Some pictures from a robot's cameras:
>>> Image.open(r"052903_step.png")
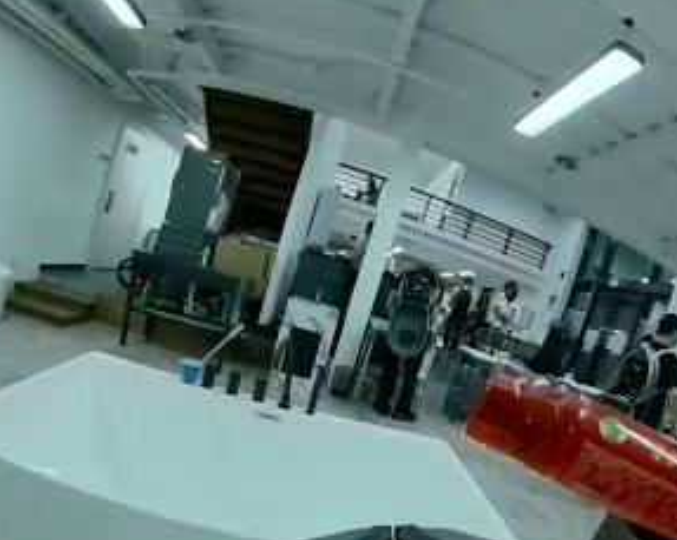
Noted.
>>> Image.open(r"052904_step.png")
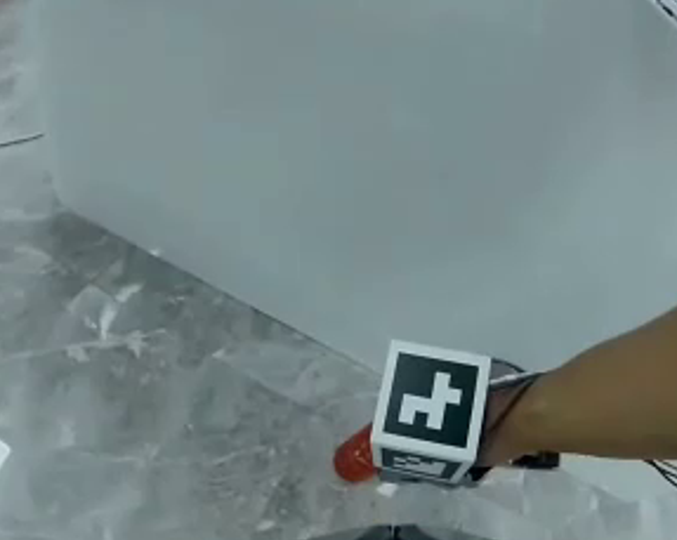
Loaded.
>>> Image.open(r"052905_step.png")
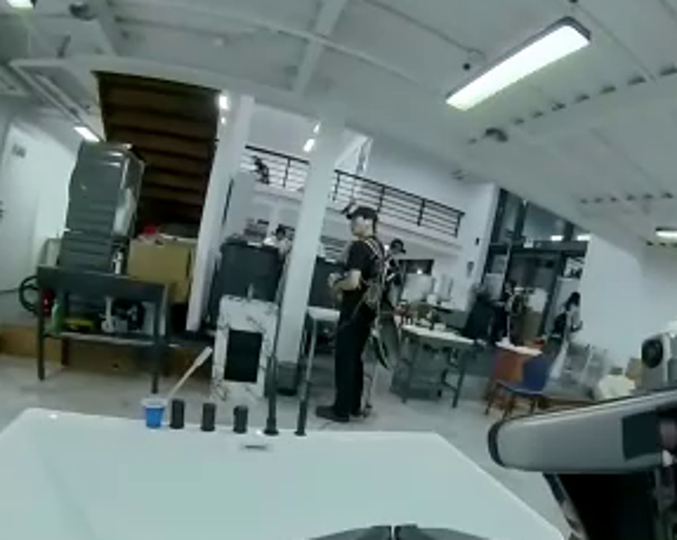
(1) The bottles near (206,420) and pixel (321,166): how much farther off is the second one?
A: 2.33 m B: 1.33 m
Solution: A: 2.33 m
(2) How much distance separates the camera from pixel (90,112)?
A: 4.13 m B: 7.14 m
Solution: A: 4.13 m
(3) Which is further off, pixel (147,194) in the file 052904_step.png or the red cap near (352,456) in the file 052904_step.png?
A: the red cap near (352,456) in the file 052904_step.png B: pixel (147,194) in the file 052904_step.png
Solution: B: pixel (147,194) in the file 052904_step.png
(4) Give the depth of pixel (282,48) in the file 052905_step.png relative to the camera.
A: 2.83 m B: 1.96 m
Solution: A: 2.83 m
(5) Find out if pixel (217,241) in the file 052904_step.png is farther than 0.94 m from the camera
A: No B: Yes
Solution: A: No
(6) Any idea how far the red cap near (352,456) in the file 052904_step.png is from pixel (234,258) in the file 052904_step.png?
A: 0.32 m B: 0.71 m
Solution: A: 0.32 m
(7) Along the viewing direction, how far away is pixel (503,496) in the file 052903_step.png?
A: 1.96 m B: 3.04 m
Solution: A: 1.96 m
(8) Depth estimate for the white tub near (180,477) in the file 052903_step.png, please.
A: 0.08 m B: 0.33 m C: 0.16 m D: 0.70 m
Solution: D: 0.70 m
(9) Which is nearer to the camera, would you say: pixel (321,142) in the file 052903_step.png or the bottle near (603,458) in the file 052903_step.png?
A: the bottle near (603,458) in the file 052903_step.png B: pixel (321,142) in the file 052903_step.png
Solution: A: the bottle near (603,458) in the file 052903_step.png
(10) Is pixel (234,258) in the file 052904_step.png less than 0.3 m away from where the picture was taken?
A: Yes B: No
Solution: B: No
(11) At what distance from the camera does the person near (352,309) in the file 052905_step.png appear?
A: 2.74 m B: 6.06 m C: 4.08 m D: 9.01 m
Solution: A: 2.74 m
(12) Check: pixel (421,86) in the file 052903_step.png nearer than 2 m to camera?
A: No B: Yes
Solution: A: No
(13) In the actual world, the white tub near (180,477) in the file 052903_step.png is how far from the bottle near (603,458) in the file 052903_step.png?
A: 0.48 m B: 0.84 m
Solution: B: 0.84 m
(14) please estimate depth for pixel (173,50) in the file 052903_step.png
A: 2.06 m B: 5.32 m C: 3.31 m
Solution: C: 3.31 m
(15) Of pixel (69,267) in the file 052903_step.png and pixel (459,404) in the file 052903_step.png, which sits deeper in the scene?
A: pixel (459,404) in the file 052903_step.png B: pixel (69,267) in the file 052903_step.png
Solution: B: pixel (69,267) in the file 052903_step.png
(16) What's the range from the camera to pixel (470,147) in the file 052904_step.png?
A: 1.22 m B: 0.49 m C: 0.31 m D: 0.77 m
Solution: C: 0.31 m
